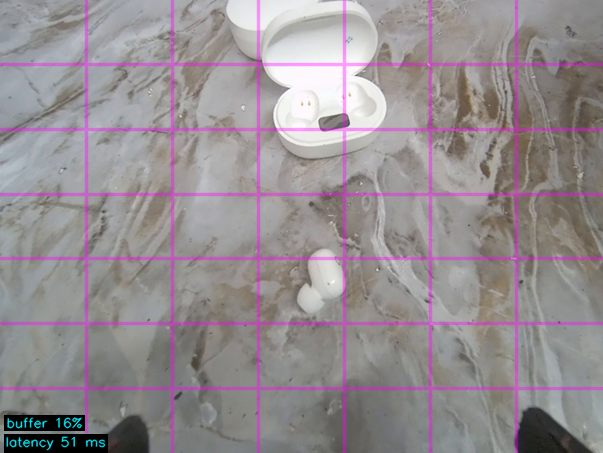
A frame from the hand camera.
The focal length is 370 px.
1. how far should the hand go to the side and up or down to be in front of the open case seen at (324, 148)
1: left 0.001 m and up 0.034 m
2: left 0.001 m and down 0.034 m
1
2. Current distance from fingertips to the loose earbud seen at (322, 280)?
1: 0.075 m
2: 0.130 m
1
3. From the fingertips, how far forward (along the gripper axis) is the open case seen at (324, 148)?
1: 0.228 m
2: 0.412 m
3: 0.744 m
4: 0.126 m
4
